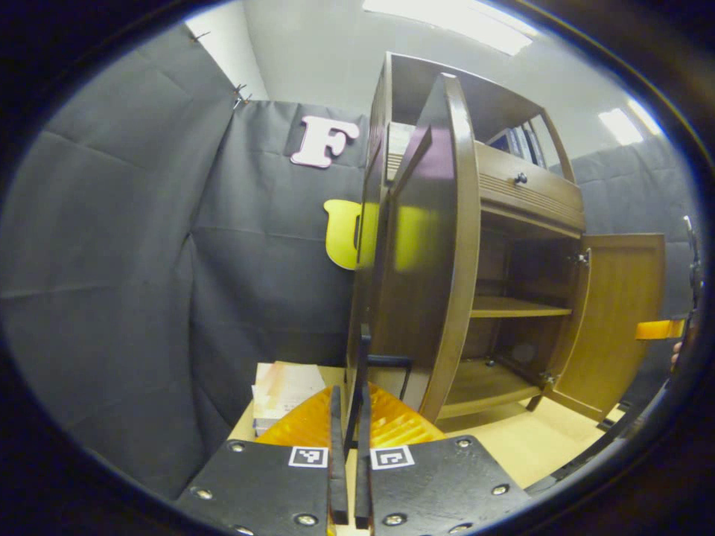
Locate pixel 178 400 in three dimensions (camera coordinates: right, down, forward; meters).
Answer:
(-0.583, 0.498, 0.493)

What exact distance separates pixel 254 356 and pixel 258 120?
3.821 feet

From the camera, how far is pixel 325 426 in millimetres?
81

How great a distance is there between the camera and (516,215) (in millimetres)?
409

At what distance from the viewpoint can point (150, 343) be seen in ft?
1.470

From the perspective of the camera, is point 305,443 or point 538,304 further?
point 538,304

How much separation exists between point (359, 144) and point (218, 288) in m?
0.919

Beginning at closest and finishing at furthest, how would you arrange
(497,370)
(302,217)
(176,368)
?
1. (176,368)
2. (497,370)
3. (302,217)

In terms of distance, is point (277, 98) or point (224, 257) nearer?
point (224, 257)

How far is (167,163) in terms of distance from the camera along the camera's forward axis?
1.601ft

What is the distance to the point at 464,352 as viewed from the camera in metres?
0.787

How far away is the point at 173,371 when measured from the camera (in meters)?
0.516

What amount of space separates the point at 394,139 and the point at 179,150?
0.687m

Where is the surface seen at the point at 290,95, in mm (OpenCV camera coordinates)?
(-592, -1817, 1579)

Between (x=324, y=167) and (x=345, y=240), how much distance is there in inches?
14.78

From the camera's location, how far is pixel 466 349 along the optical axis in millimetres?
788

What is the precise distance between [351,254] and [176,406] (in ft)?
3.008

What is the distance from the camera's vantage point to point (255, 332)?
0.795 m

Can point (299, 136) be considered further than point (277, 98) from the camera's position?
No

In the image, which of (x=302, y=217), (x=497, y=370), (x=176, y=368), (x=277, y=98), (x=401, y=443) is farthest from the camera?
(x=277, y=98)

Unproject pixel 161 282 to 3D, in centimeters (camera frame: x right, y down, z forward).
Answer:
(-56.9, 4.6, 52.2)

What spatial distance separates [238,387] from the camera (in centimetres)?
74.6

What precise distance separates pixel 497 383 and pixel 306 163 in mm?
1165
